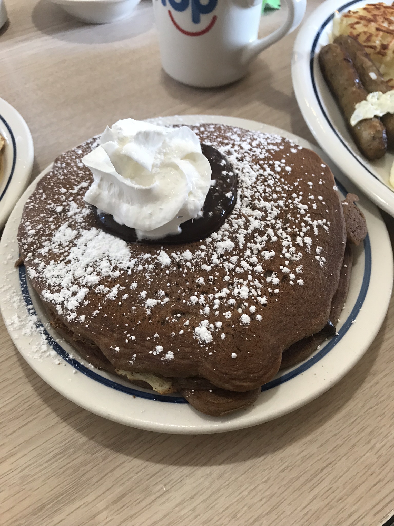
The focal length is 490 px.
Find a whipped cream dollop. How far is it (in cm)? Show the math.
Pixel: (149, 177)
Endpoints: (88, 153), (205, 199)
Size in the image = √((205 - 88)² + (199 - 153)²) = 126 px
Real size ≈ 6.1 cm
Depth = focal length · real size / size in the image = 490 · 6.1 / 126 = 23.7 cm
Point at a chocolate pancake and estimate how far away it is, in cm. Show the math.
Pixel: (199, 279)
Endpoints: (31, 282), (343, 253)
Size in the image = √((343 - 31)² + (282 - 253)²) = 313 px
Real size ≈ 15.0 cm
Depth = focal length · real size / size in the image = 490 · 15.0 / 313 = 23.5 cm
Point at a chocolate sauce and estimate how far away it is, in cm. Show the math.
Pixel: (210, 209)
Endpoints: (125, 240), (236, 183)
Size in the image = √((236 - 125)² + (240 - 183)²) = 125 px
Real size ≈ 6.3 cm
Depth = focal length · real size / size in the image = 490 · 6.3 / 125 = 24.7 cm
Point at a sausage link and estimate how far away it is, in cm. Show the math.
Pixel: (351, 97)
Endpoints: (326, 46), (378, 158)
Size in the image = √((378 - 326)² + (158 - 46)²) = 123 px
Real size ≈ 8.1 cm
Depth = focal length · real size / size in the image = 490 · 8.1 / 123 = 32.3 cm
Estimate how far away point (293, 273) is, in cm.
23.3
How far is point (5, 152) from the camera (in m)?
0.319
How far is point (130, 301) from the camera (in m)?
0.226
